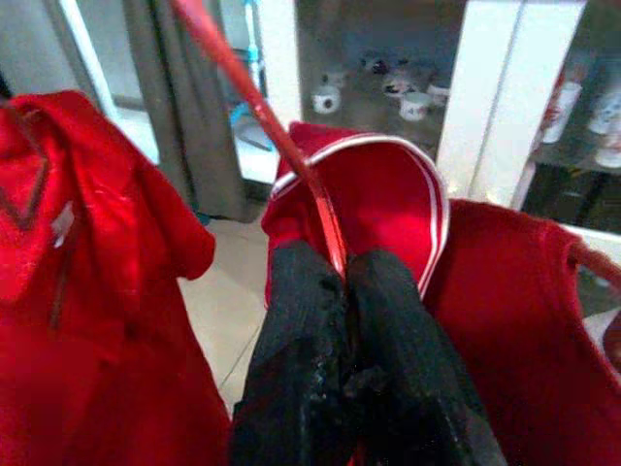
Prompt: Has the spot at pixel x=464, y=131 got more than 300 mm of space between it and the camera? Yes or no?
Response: yes

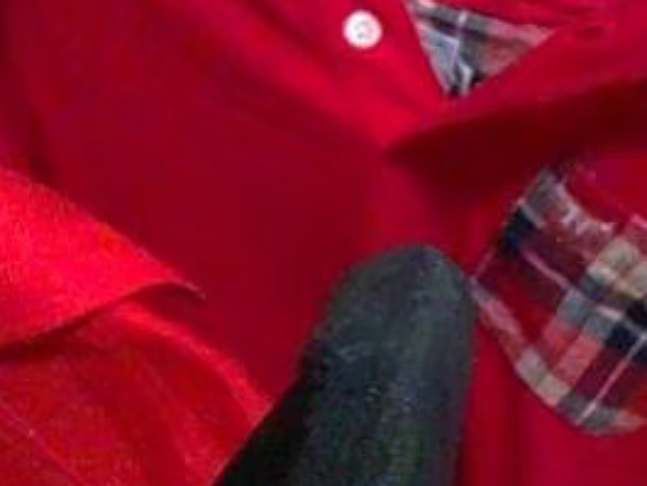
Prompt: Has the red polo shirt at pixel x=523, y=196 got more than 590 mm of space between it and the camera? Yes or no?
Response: no

